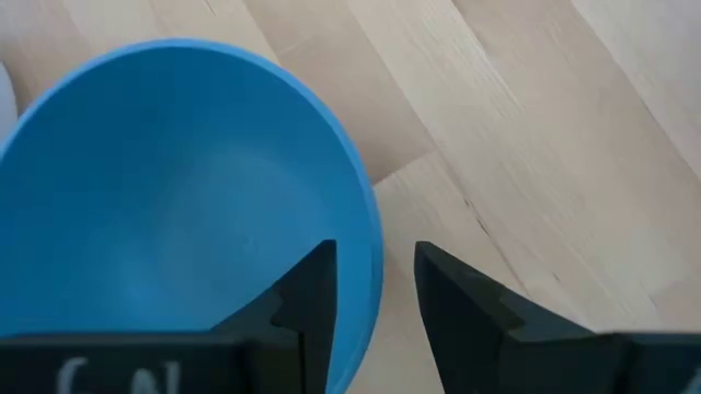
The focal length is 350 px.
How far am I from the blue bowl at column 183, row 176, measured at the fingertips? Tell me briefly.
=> 114 mm, roughly.
